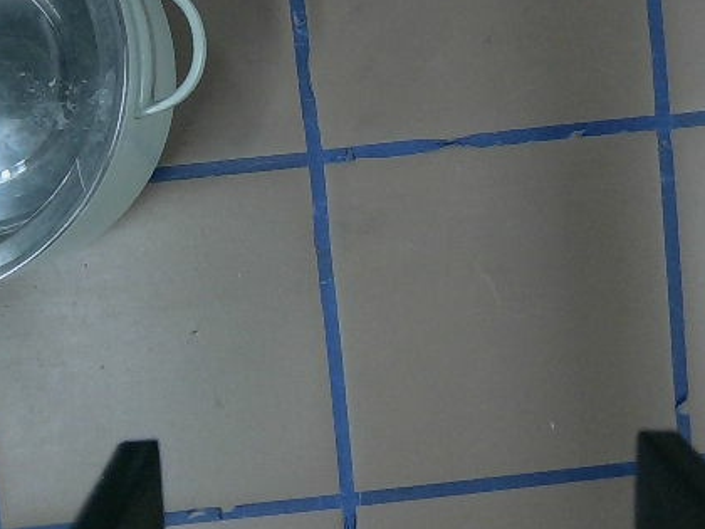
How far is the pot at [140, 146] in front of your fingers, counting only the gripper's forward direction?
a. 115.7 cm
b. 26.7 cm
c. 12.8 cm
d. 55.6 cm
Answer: b
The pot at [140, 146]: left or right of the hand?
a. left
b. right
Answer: a
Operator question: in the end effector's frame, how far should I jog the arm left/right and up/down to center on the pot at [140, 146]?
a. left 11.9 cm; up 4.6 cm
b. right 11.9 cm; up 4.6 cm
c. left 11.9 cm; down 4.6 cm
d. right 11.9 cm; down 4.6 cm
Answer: a
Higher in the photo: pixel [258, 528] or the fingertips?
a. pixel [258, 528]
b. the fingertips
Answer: b
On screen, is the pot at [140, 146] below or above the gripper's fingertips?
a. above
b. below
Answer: a
